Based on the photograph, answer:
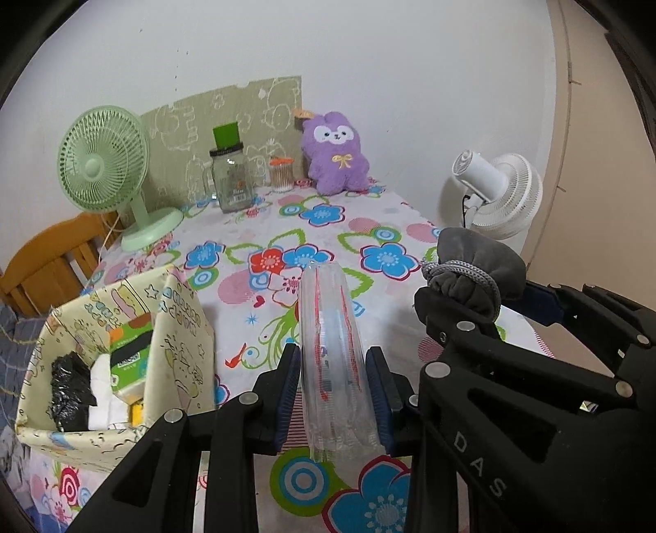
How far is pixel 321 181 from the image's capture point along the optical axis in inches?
19.82

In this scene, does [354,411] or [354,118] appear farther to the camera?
[354,118]

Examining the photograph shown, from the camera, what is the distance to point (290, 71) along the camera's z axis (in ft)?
1.406

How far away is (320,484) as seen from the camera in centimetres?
14.2

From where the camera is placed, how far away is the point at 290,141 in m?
0.549

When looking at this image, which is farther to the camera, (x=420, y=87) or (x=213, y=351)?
(x=420, y=87)

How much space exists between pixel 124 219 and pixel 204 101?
0.390m

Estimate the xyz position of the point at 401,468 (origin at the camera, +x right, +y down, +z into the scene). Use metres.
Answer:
(0.052, 0.135, 0.146)

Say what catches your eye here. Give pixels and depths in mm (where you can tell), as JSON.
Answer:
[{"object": "patterned box", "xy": [180, 328], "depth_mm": 161}, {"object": "floral table", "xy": [328, 230], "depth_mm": 401}, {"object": "clear plastic packet", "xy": [332, 353]}]

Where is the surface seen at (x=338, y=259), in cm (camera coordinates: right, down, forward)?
(1.1, -3.7, 33.9)

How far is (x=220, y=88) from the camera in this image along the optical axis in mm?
409

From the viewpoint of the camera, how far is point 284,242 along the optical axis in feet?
1.246

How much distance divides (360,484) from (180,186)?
69.6cm

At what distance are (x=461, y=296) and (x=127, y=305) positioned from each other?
10.43 inches

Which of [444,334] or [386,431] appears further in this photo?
[444,334]

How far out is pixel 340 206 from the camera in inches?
18.36

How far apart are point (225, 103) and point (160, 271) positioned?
0.499m

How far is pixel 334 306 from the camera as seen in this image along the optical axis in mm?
123
